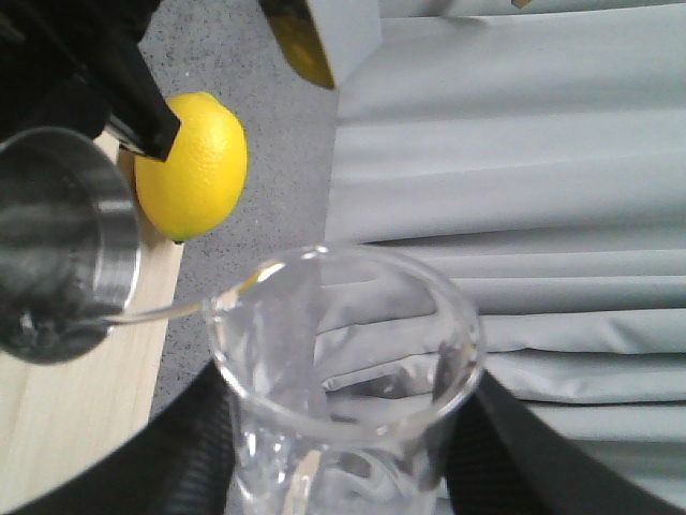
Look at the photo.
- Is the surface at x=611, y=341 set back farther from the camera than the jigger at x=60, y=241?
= Yes.
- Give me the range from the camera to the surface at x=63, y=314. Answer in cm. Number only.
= 12.0
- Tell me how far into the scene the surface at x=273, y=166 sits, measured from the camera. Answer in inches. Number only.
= 22.0
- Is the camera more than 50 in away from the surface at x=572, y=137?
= No.
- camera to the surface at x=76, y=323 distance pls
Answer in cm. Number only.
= 12.0
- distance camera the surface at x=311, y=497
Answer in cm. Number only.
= 9.6
